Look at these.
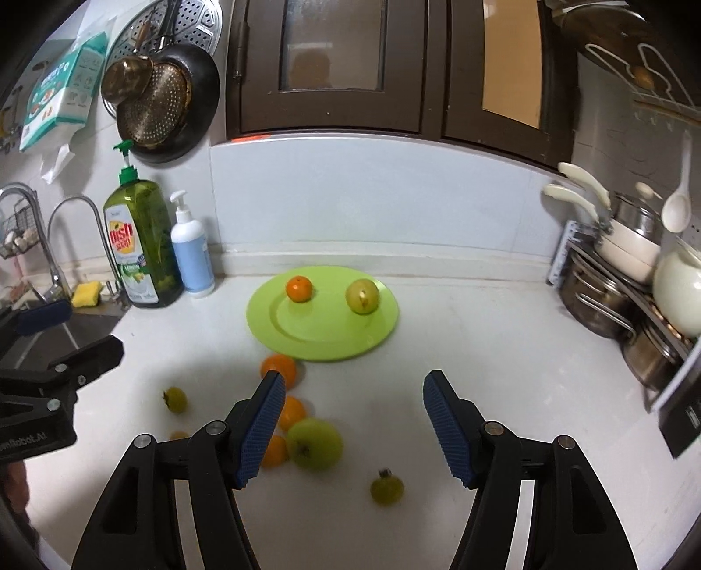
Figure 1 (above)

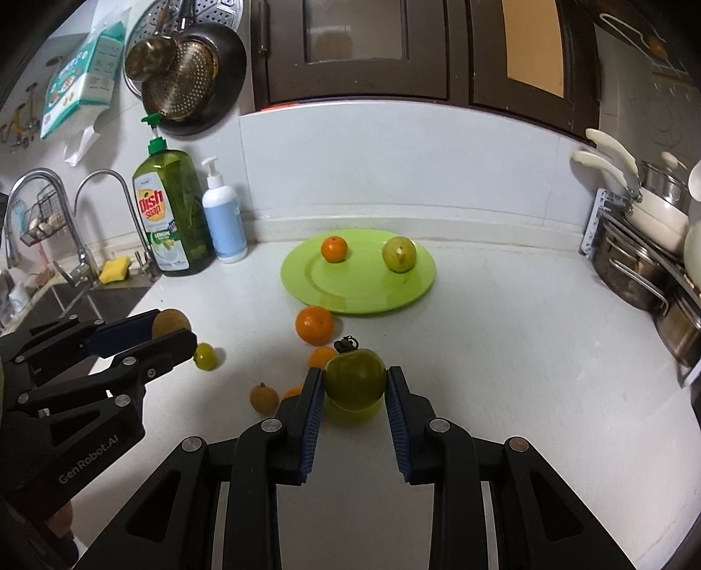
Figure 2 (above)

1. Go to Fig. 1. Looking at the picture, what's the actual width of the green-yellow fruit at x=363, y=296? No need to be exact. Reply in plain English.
About 5cm.
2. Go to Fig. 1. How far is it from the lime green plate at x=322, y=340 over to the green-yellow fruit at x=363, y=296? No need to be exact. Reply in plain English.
Somewhere around 8cm.
